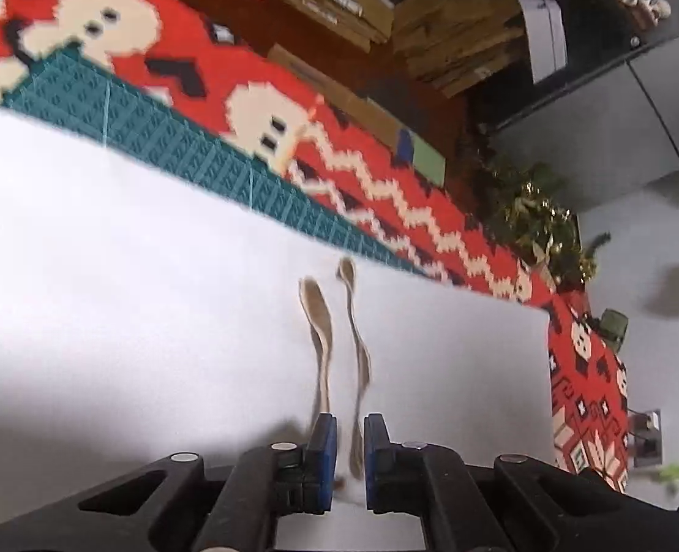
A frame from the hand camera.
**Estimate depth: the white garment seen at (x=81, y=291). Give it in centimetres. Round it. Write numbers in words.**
fifteen centimetres

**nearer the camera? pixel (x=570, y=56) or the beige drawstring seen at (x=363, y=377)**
the beige drawstring seen at (x=363, y=377)

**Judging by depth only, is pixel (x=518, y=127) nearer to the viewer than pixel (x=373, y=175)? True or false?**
false

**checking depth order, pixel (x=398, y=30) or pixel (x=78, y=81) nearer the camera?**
pixel (x=78, y=81)

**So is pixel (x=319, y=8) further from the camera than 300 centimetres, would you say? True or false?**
false

